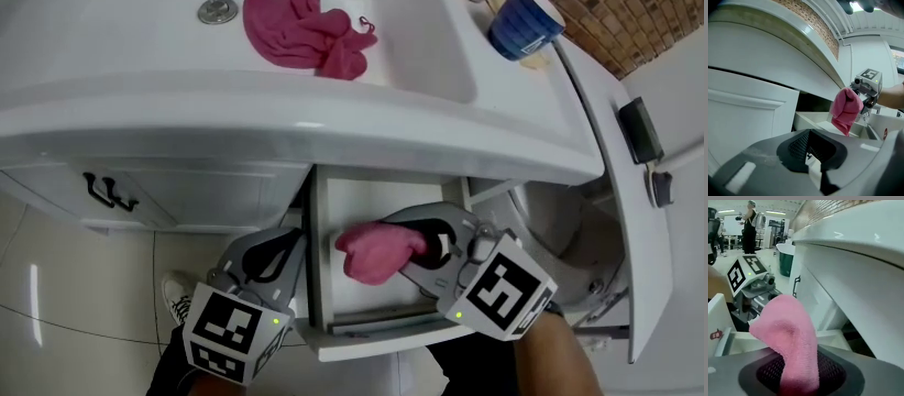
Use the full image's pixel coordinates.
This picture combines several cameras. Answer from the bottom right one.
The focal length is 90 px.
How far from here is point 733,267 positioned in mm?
164

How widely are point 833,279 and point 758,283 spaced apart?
163mm

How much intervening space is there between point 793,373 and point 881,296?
11.6 cm

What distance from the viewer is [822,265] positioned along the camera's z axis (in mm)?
224

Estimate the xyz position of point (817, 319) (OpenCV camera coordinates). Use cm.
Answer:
(3.1, 5.8, 24.9)

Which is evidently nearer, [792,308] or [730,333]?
[792,308]

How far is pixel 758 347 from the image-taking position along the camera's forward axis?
0.539 feet

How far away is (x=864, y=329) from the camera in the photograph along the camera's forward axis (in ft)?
0.345

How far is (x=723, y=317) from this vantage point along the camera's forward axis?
0.126 meters

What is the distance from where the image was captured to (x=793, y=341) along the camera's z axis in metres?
0.076

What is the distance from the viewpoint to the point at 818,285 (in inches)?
9.66

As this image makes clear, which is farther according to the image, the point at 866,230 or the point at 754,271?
the point at 754,271

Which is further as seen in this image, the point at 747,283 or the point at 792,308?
the point at 747,283

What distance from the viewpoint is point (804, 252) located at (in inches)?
15.55

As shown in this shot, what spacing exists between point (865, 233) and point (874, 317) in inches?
3.53

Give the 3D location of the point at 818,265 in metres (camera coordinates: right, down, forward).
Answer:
(0.035, -0.090, 0.247)

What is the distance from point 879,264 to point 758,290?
0.723 ft
